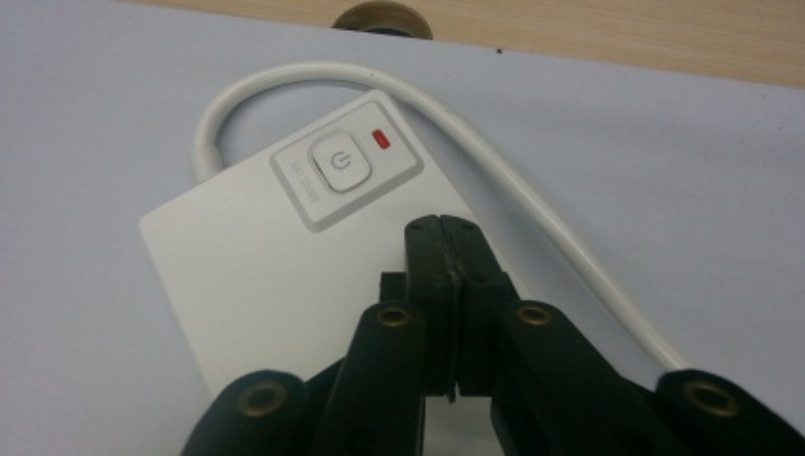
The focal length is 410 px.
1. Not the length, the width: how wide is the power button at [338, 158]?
1.3cm
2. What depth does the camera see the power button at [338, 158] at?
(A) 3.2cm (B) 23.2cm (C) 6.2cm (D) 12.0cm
D
